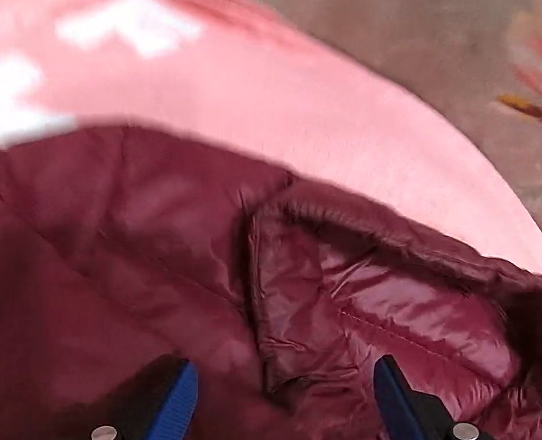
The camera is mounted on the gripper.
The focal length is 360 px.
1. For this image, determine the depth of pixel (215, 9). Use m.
~0.27 metres
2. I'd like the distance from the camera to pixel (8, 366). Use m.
~0.09 metres
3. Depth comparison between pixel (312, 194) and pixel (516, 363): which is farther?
pixel (516, 363)
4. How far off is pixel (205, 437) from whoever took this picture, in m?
~0.11 metres
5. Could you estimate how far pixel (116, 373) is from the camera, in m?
~0.10 metres
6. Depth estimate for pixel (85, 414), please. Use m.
~0.09 metres
